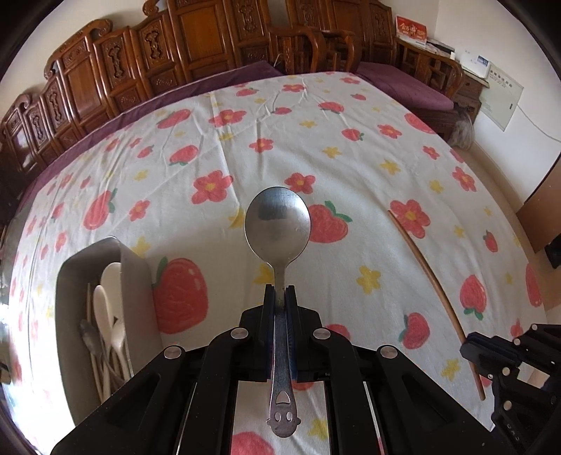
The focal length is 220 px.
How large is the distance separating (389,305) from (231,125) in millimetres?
346

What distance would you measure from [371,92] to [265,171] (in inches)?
14.60

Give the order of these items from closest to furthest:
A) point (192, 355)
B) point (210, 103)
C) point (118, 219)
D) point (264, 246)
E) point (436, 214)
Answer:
point (192, 355)
point (264, 246)
point (436, 214)
point (118, 219)
point (210, 103)

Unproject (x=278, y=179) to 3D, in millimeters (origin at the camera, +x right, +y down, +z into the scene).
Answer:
(-2, -70, 251)

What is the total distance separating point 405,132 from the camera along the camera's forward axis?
0.993 feet

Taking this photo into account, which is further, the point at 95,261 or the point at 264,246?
the point at 95,261

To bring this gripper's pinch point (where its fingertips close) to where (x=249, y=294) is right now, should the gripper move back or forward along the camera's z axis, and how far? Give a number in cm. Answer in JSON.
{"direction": "forward", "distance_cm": 5.6}

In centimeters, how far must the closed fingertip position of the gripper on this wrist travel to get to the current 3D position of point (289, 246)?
3.1

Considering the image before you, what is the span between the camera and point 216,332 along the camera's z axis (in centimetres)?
17.0

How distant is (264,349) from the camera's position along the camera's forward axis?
7.3 cm

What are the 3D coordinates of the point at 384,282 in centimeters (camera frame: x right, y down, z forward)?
(9.7, 4.2, 18.3)

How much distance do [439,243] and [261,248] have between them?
203 millimetres

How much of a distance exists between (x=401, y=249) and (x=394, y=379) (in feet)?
0.572

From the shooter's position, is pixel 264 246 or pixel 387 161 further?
pixel 387 161

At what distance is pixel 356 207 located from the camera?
0.226 metres

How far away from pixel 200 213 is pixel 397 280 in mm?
221

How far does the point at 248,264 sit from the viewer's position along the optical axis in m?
0.200

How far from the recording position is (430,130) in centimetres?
31.4

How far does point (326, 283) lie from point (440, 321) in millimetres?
127

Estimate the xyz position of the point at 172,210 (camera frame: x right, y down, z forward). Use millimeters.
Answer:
(-132, -34, 239)

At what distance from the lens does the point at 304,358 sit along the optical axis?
6.9 cm

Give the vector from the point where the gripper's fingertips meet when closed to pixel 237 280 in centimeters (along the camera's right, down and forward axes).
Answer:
(-3.9, 0.4, 6.3)

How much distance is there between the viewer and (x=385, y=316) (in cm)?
16.7

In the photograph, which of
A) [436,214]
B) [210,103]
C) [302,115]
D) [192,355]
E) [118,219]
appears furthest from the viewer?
[210,103]

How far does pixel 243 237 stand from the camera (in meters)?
0.215

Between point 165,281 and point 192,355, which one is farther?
point 165,281

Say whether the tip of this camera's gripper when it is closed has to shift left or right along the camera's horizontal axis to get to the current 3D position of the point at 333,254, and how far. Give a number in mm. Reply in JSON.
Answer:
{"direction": "right", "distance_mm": 51}
